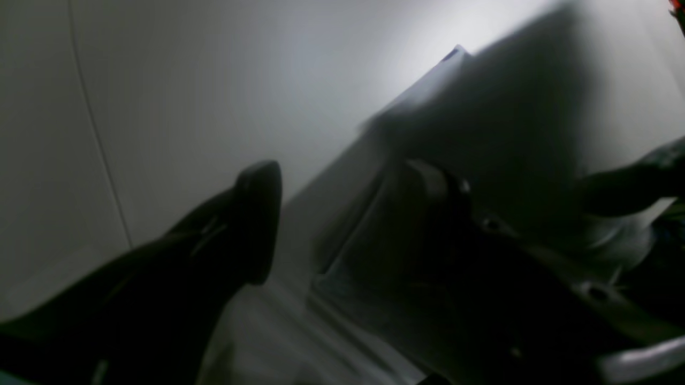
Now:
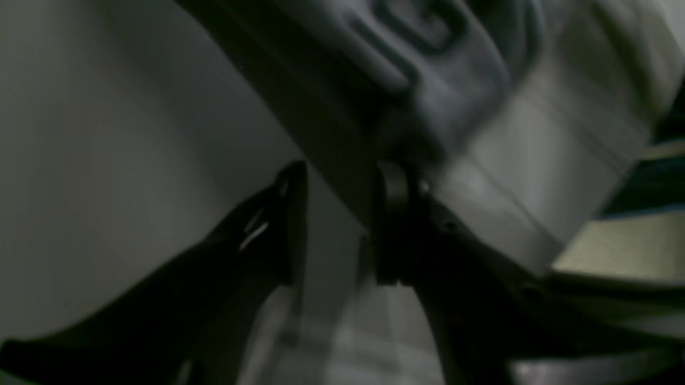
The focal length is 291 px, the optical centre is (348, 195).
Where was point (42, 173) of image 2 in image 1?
[228, 160]
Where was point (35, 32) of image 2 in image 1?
[249, 88]
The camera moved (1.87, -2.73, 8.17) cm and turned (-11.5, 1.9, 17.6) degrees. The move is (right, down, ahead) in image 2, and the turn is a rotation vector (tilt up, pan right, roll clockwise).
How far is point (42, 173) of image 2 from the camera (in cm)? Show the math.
In image 1: (228, 160)
Lens distortion: small
With the camera's turn undone = (228, 160) rotated by (11.5, -1.9, -17.6) degrees = (198, 141)
Parallax in x = 198 - 42 = 156 px
Pixels from centre = 198 - 348 = -150 px
Depth = (focal length · move right - pixels from centre · move ahead) / parallax = (291 · 1.87 - (-150) · 8.17) / 156 = (544.17 - (-1225.5)) / 156 = 1769.67 / 156 = 11.3 cm
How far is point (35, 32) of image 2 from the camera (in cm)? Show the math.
In image 1: (249, 88)
Lens distortion: too large to triangulate
Estimated depth ≈ 11.4 cm
